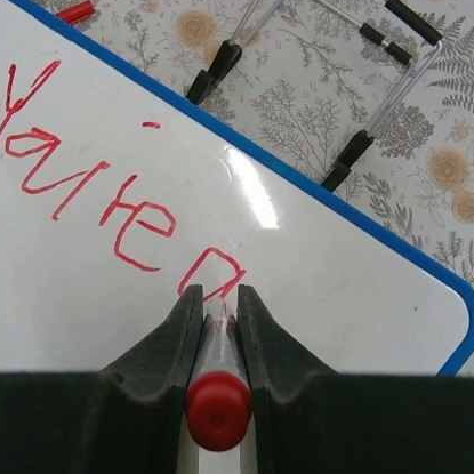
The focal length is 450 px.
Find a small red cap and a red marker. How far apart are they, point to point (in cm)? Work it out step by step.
Small red cap: pixel (219, 398), depth ≈ 7.2 cm
Red marker: pixel (82, 9), depth ≈ 44.2 cm
Difference across the image ≈ 28.9 cm
Depth difference = 44.2 - 7.2 = 37.0 cm
Straight-line distance = √(difference across the image² + depth difference²) = √(28.9² + 37.0²) = 46.9 cm
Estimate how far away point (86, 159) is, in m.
0.21
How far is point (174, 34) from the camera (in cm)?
45.1
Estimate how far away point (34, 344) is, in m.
0.22
